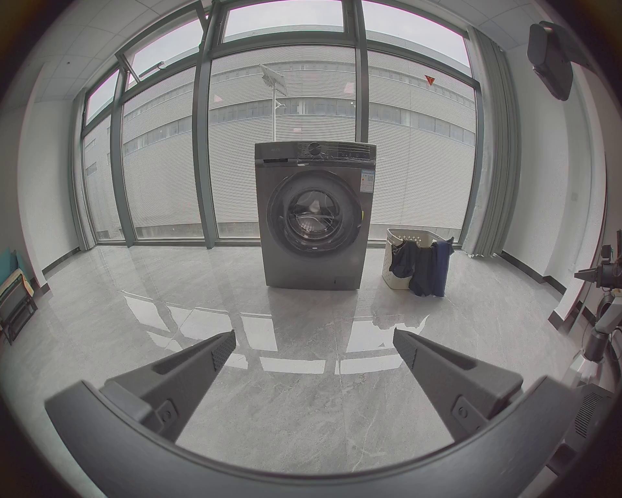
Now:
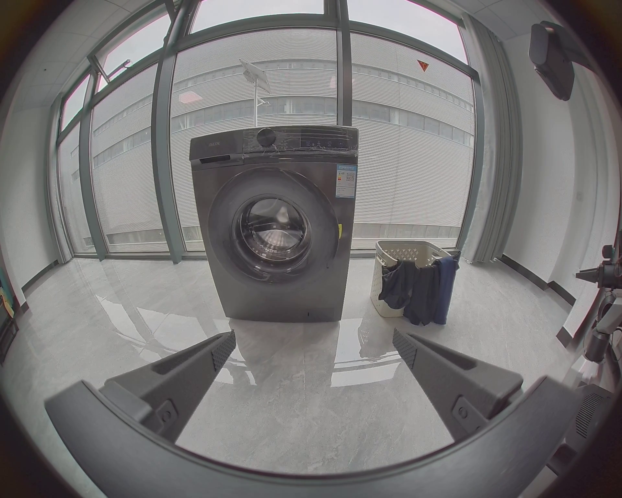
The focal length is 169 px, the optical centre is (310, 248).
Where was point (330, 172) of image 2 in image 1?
[357, 175]
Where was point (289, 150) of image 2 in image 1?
[330, 158]
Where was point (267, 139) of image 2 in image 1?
[315, 150]
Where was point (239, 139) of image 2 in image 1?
[294, 148]
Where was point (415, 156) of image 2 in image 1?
[422, 159]
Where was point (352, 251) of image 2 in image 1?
[369, 240]
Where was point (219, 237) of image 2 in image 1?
[274, 218]
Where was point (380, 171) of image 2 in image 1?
[391, 172]
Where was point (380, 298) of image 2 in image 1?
[390, 270]
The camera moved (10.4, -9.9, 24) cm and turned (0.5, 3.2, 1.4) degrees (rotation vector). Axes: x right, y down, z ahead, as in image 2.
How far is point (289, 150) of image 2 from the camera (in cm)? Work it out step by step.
Match in image 1: (330, 158)
Lens distortion: too large to triangulate
Depth ≈ 47.4 cm
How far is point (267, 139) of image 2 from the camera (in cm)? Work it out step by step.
Match in image 1: (315, 150)
Lens distortion: too large to triangulate
Depth ≈ 45.8 cm
